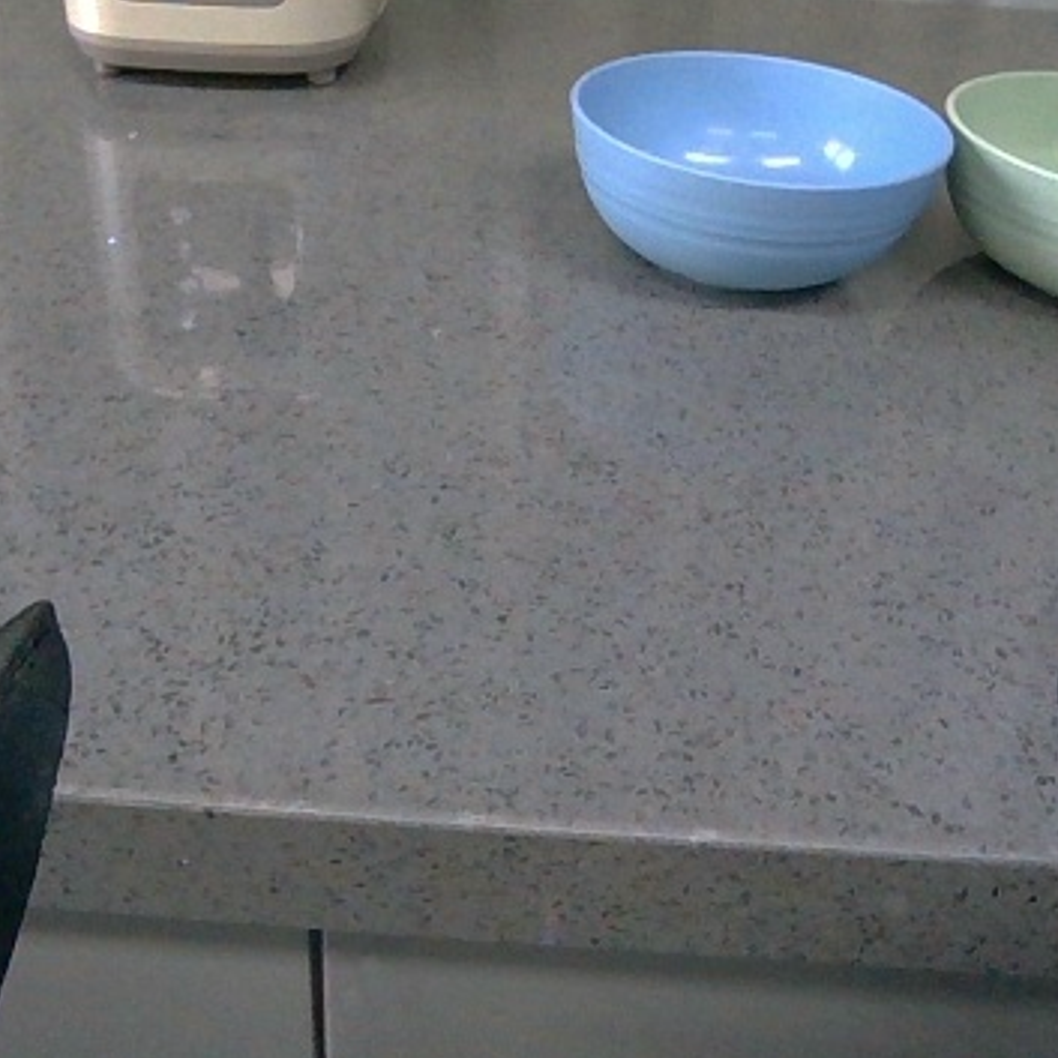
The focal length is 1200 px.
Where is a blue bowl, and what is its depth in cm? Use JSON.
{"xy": [720, 148], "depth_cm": 47.6}
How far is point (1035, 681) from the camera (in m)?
0.271
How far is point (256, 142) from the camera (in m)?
0.531
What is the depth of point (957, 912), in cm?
23.8
